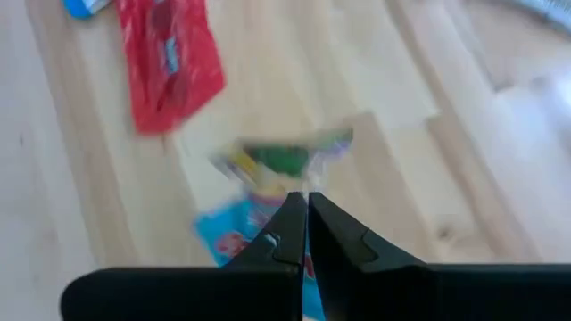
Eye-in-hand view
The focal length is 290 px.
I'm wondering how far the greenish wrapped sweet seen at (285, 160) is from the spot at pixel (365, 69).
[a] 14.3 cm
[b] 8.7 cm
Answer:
[b]
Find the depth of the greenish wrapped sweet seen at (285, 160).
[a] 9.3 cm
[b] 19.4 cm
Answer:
[b]
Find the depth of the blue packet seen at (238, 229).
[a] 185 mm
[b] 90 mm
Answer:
[a]
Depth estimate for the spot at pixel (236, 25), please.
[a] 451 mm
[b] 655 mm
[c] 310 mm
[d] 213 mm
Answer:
[d]
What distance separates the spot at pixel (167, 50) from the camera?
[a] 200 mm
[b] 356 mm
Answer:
[a]
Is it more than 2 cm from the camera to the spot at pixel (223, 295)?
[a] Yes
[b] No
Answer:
[a]
